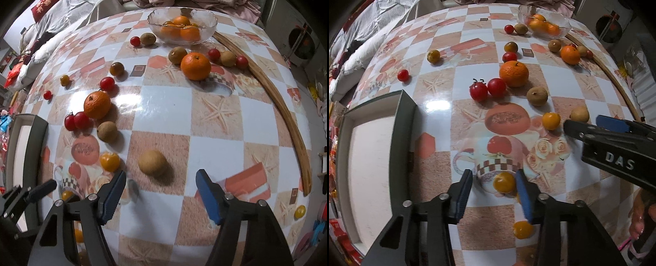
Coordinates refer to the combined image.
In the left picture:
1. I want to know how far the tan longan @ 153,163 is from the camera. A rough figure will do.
That's 4in.
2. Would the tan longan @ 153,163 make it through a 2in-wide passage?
Yes.
